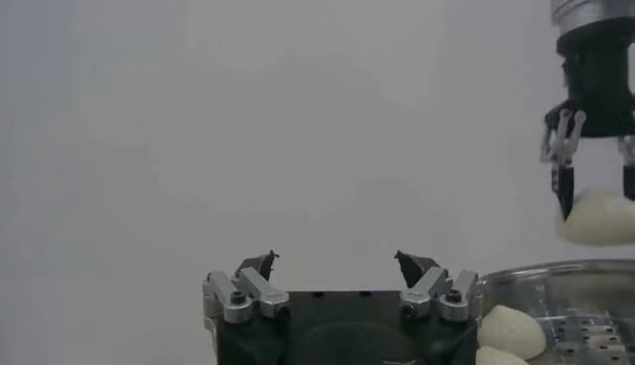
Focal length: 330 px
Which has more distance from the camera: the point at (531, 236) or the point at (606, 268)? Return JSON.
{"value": "point at (531, 236)"}
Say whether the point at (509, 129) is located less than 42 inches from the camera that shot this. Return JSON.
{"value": true}
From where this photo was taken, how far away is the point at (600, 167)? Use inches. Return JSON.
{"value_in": 24.0}
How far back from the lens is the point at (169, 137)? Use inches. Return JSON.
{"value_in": 22.3}
